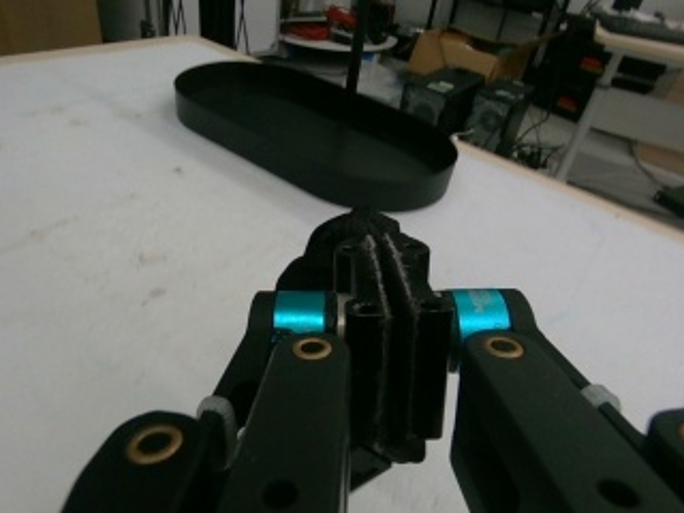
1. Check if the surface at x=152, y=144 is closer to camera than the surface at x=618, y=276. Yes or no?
No.
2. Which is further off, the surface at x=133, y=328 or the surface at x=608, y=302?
Looks like the surface at x=608, y=302.
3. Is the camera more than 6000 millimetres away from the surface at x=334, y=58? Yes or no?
No.
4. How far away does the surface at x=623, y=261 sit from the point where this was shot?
Close to 361 millimetres.
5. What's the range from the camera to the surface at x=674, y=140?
Close to 1657 millimetres.
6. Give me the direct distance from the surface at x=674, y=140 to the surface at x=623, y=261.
1662 millimetres
